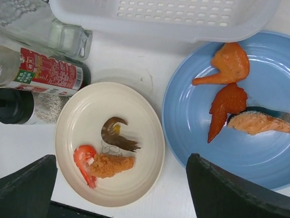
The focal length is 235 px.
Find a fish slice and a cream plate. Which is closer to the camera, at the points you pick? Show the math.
Fish slice: at (262, 122), depth: about 28.9 cm
Cream plate: at (77, 128), depth: about 41.2 cm
Compare the depths: 28.9 < 41.2
Closer to the camera: fish slice
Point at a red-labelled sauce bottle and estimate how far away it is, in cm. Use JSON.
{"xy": [39, 71], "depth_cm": 29.8}
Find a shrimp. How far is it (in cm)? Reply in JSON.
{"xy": [83, 158], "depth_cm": 40.4}
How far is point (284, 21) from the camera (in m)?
0.29
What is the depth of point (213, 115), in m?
0.31
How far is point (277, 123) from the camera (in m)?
0.28
